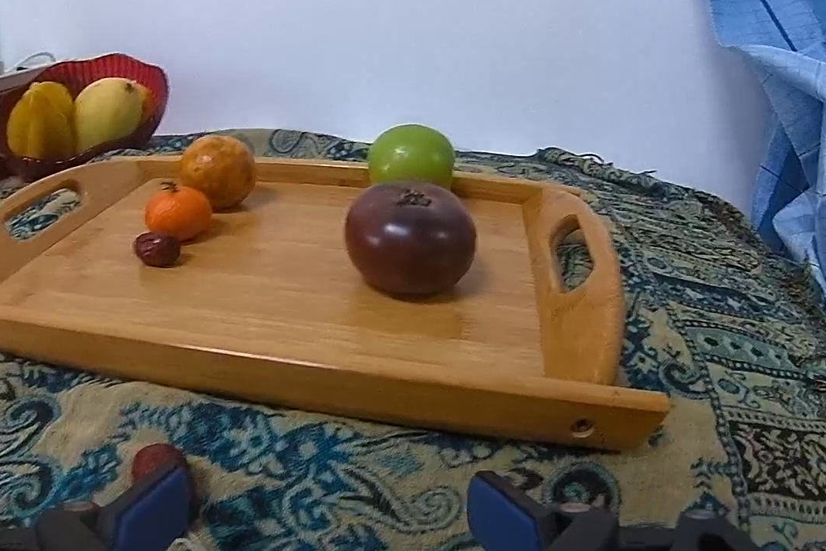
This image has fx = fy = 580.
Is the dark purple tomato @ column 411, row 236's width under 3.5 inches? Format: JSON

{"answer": true}

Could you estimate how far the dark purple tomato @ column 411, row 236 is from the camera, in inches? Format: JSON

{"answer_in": 10.2}

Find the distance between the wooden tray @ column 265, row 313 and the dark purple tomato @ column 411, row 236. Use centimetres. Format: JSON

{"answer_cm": 7.7}

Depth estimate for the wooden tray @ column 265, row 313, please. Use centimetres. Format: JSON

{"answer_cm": 27.0}

